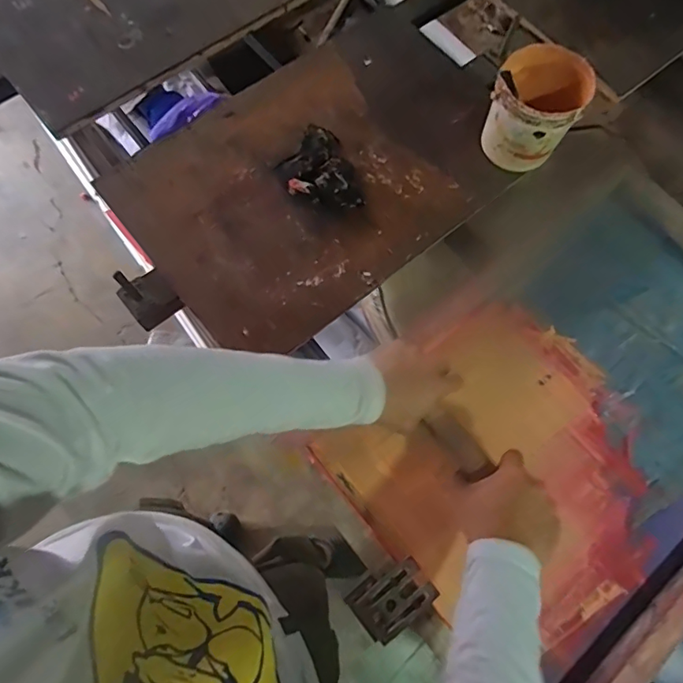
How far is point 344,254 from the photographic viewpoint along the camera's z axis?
710mm

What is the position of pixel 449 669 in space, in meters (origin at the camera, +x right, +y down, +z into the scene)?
(0.089, 0.269, 0.406)

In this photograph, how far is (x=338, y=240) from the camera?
0.716 meters

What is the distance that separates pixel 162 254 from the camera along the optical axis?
69.7cm

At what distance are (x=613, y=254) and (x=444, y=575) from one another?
1.652 ft

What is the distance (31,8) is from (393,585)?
111.5 centimetres

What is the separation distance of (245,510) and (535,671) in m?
1.093

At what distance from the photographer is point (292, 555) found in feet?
3.748

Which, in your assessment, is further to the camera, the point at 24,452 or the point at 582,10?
the point at 582,10

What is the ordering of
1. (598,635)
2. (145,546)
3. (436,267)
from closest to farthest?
(145,546) < (598,635) < (436,267)

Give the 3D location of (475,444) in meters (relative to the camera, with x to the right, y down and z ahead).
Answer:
(0.143, 0.110, 0.528)

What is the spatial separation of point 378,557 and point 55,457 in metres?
0.367

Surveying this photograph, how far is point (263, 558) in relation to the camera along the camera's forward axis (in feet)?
3.762

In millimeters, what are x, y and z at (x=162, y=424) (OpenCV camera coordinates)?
(-143, 66, 391)

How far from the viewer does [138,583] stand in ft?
1.191

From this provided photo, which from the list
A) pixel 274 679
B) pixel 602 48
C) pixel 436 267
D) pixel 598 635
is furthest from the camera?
pixel 436 267

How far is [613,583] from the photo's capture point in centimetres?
58.3

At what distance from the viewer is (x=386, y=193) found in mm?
747

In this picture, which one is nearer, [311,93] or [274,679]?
[274,679]

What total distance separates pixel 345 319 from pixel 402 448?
79.9 cm

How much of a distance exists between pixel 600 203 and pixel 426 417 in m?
0.438

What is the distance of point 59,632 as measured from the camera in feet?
0.756

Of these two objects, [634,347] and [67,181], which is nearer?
[634,347]
